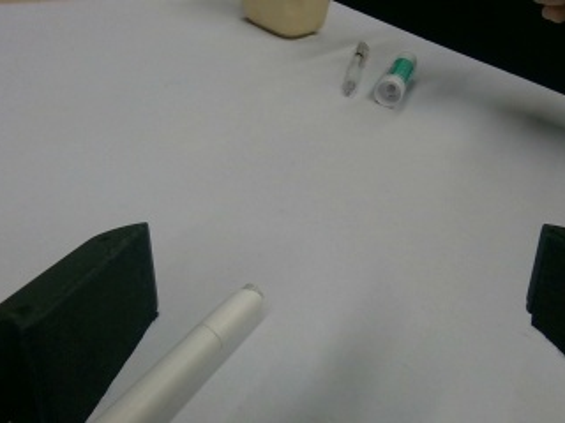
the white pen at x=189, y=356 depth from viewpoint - 5.7 inches
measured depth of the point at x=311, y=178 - 9.6 inches
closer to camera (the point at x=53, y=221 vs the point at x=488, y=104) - The point at x=53, y=221
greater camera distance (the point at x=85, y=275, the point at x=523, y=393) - The point at x=523, y=393
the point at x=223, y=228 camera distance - 7.9 inches
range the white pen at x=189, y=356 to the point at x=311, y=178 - 5.4 inches
